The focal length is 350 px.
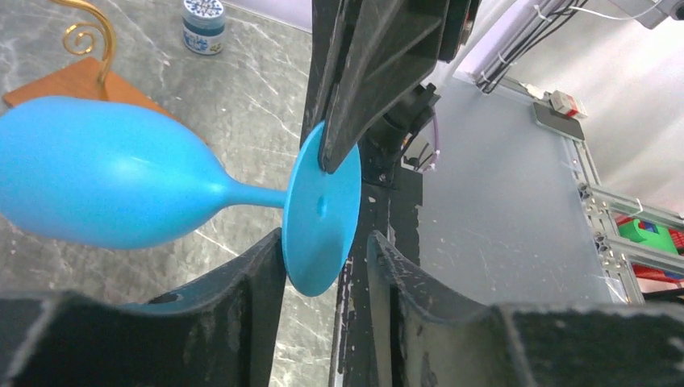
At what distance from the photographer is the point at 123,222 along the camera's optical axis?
0.159 meters

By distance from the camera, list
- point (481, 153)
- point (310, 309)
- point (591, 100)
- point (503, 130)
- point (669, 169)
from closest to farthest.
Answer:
point (310, 309) → point (481, 153) → point (503, 130) → point (591, 100) → point (669, 169)

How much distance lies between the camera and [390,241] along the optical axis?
517 mm

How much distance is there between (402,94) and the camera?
159 millimetres

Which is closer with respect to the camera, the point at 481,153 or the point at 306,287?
the point at 306,287

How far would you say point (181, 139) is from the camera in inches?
6.67

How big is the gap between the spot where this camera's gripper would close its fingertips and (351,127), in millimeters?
47

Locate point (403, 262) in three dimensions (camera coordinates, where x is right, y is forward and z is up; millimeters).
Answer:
(19, 107, -21)

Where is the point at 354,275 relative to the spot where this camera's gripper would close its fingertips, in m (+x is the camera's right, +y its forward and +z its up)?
(0.024, 0.328, -0.091)

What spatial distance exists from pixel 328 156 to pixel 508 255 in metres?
0.549

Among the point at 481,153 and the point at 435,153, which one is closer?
the point at 435,153

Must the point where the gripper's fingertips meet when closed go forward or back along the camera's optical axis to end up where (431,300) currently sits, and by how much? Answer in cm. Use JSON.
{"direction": "back", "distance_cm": 7.2}

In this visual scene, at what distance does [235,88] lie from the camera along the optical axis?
57.1 centimetres

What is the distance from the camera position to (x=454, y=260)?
0.541 m

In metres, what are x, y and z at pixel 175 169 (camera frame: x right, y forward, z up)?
(-0.076, 0.158, 0.012)

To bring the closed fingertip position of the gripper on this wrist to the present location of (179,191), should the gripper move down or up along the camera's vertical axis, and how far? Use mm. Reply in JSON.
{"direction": "up", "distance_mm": 19}

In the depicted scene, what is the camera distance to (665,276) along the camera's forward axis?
30.55 inches

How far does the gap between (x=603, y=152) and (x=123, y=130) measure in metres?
1.633

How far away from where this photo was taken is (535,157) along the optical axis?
0.746 meters

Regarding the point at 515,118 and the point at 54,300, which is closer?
the point at 54,300

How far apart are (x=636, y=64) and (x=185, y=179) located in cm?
129.5

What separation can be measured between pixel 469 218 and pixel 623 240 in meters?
0.359

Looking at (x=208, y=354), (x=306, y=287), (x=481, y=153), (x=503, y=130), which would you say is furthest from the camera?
(x=503, y=130)

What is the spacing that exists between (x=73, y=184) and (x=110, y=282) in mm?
284

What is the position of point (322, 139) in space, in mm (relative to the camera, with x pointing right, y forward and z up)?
(-7, 132, 21)

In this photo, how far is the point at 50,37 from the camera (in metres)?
0.506

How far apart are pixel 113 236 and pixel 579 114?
102.9 centimetres
